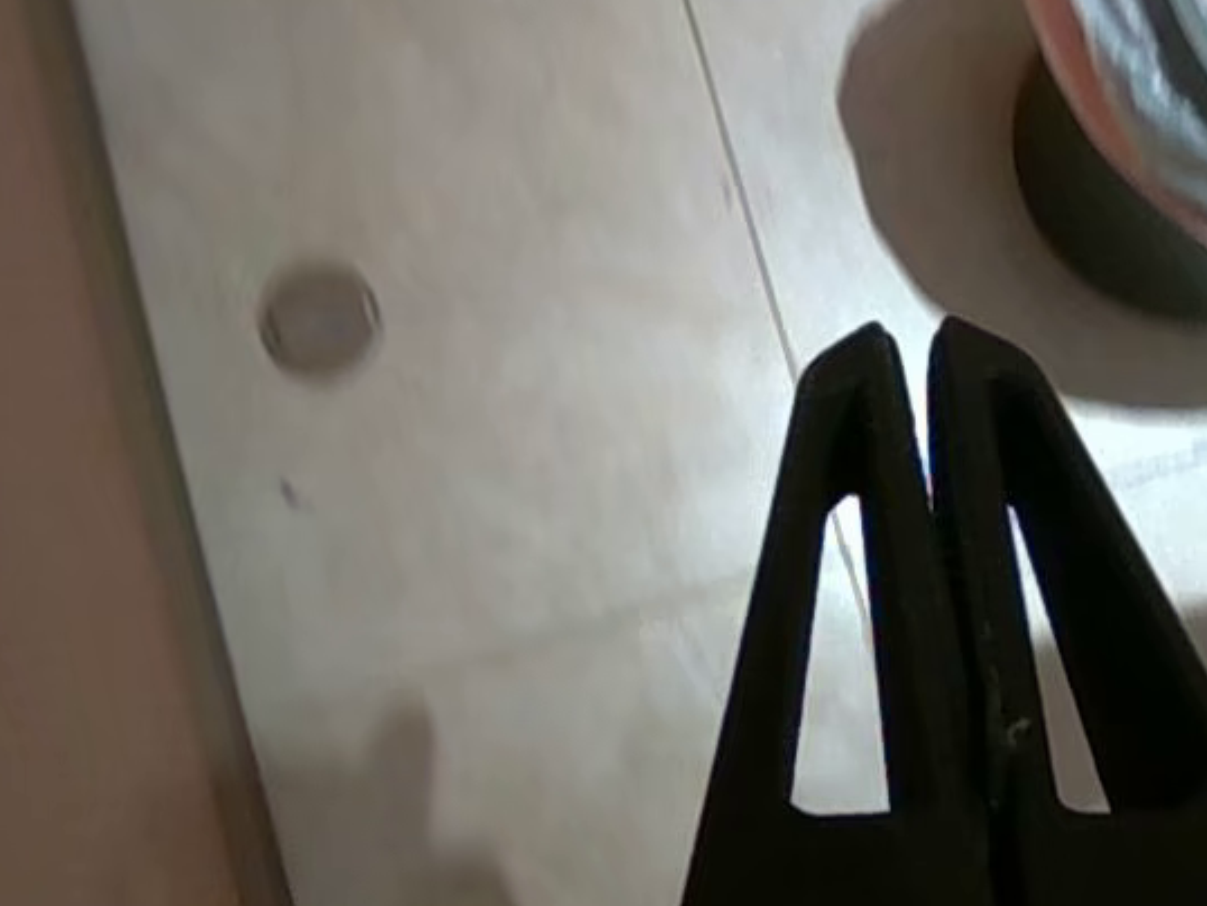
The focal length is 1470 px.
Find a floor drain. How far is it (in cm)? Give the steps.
Position in the image: (319, 321)
Opposite edges: (261, 320), (378, 320)
Size in the image = 378 - 261 = 117 px
Real size ≈ 5.8 cm
Depth = focal length × real size / size in the image = 1470 × 5.8 / 117 = 72.9 cm
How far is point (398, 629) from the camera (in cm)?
70.7
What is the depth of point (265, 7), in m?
0.762
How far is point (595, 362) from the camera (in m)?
0.726
